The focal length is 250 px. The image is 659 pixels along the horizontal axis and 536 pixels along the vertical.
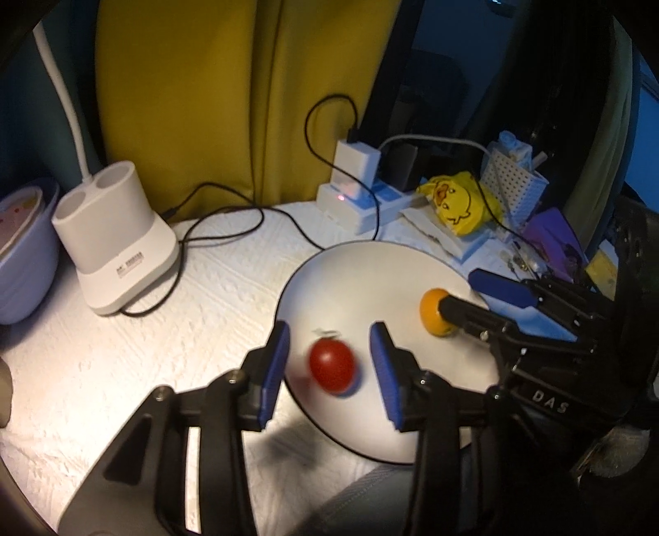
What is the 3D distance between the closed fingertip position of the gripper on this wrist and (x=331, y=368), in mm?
22

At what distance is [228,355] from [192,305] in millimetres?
51

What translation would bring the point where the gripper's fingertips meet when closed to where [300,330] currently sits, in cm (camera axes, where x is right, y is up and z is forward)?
(-1.7, -0.7, 3.0)

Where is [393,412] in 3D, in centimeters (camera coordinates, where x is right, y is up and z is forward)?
(2.2, -4.8, 7.1)

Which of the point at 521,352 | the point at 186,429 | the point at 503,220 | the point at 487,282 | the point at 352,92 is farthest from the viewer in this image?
the point at 503,220

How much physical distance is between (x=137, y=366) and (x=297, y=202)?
9.56 inches

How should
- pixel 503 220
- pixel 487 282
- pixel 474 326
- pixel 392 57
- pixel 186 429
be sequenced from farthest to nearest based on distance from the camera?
pixel 503 220 → pixel 392 57 → pixel 487 282 → pixel 474 326 → pixel 186 429

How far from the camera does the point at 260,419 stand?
0.064 m

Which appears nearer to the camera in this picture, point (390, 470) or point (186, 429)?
point (186, 429)

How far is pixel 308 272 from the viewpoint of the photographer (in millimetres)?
183

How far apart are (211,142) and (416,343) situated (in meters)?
0.246

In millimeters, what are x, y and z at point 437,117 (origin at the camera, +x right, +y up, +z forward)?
(231, 315, 429)

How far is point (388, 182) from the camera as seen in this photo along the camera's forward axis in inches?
12.41

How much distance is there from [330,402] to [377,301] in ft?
0.306

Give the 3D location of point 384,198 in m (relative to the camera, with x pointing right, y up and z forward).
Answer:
(0.068, 0.081, 0.289)

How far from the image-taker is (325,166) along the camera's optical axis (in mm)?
269

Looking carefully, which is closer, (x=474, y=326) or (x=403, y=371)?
(x=403, y=371)

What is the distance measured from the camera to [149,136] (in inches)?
6.19

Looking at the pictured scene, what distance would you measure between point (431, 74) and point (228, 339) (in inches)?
21.53

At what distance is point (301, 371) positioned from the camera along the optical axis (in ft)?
0.447

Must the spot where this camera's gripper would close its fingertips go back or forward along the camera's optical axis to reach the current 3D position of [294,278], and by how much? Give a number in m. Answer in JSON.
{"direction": "forward", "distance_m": 0.041}

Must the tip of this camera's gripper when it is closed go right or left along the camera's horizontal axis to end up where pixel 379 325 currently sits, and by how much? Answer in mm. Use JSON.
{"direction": "right", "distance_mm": 25}

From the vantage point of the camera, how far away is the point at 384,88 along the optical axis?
27.9 centimetres

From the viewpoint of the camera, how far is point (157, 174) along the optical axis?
7.47 inches

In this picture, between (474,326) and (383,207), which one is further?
(383,207)

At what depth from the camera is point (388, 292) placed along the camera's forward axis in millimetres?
210

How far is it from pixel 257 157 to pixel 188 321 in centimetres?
17.4
